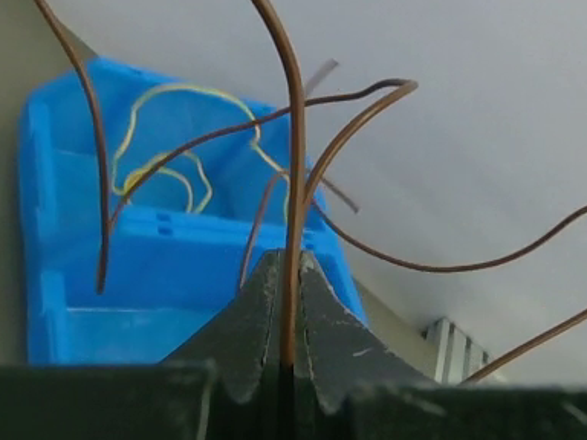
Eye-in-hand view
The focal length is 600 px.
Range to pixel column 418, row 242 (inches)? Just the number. 27.9
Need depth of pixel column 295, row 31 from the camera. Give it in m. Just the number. 0.607
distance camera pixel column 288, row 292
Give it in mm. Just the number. 113
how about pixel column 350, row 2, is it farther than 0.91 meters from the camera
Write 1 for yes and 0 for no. 0
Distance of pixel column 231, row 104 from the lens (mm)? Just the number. 544
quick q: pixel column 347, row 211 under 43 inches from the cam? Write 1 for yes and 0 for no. 1
